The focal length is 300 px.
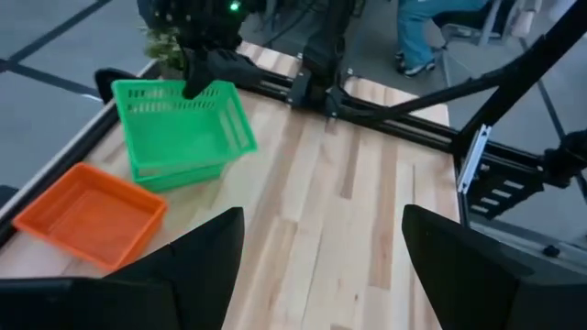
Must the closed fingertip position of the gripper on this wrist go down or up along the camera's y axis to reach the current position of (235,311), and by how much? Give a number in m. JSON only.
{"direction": "down", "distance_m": 0.193}

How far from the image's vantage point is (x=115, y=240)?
0.457m

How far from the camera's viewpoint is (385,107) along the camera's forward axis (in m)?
0.710

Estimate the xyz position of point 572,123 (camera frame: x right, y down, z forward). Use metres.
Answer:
(2.550, -0.411, 2.710)

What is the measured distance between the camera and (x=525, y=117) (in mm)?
2678

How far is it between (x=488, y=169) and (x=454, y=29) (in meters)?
2.127

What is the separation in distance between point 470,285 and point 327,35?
592mm

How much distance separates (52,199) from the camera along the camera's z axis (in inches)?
16.82

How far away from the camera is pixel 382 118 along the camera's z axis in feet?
2.348

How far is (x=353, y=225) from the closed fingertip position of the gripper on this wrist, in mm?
473

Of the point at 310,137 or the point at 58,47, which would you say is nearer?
the point at 310,137

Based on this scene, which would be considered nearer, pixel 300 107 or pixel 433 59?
pixel 300 107

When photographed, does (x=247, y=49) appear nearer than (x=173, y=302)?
No

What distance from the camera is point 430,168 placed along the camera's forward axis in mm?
696

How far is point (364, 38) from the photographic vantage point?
2856 mm

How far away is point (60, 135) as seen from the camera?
1572 millimetres

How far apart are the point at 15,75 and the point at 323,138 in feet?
6.899

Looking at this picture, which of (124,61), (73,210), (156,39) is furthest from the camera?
(124,61)

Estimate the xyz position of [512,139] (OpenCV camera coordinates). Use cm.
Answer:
(179.0, -23.3, 243.7)

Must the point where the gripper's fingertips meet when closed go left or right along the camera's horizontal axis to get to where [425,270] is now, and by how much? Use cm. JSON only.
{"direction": "right", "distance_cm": 3.0}

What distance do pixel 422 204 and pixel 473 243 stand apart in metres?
0.597

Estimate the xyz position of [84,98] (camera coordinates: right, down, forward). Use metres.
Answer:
(-1.261, -0.414, 1.753)

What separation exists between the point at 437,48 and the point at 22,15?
10.666ft

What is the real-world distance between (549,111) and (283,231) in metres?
3.420

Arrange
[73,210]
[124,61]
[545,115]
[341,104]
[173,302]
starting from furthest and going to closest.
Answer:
[545,115] > [124,61] > [341,104] > [73,210] > [173,302]

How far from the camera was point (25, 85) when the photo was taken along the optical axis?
172.4 centimetres

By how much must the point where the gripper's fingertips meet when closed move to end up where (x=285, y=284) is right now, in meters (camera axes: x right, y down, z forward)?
(-0.027, 0.168, 0.365)
